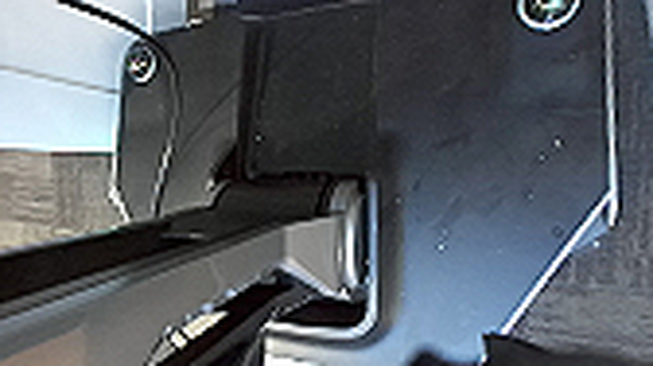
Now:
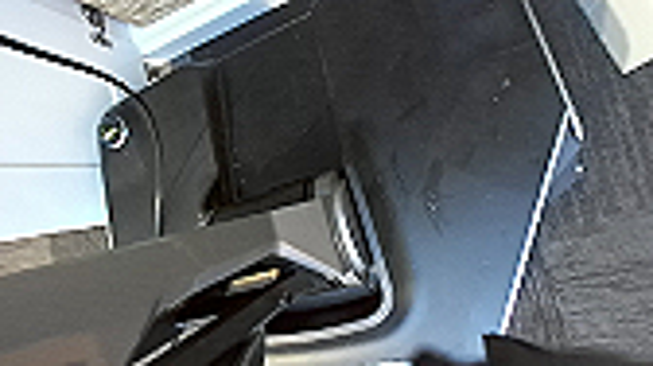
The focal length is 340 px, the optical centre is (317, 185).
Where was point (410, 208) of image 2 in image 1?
[418, 238]
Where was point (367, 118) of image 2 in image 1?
[403, 134]
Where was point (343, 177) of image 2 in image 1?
[363, 191]
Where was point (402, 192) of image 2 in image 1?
[415, 220]
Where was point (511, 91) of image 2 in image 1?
[559, 155]
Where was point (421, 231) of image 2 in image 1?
[422, 264]
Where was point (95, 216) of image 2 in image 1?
[103, 142]
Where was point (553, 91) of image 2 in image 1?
[602, 169]
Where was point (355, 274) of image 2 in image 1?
[347, 291]
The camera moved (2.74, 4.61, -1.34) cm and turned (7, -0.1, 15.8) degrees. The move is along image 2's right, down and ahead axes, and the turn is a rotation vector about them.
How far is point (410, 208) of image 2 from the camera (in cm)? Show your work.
In image 1: (418, 238)
Lens distortion: small
Corrected for the turn = (418, 238) rotated by (-7, 0.1, -15.8) degrees = (437, 250)
Shift in y = 250 - 208 = 42 px
Pixels from centre = 250 - 185 = 65 px
Depth = (focal length * move down - pixels from centre * move ahead) / shift = (340 * 4.61 - 65 * (-1.34)) / 42 = (1567.4 - (-87.1)) / 42 = 1654.5 / 42 = 39.4 cm
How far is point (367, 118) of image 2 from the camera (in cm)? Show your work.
In image 1: (403, 134)
Lens distortion: small
Corrected for the turn = (403, 134) rotated by (-7, 0.1, -15.8) degrees = (391, 154)
Shift in y = 154 - 118 = 36 px
Pixels from centre = 154 - 185 = -31 px
Depth = (focal length * move down - pixels from centre * move ahead) / shift = (340 * 4.61 - (-31) * (-1.34)) / 36 = (1567.4 - 41.54) / 36 = 1525.86 / 36 = 42.4 cm
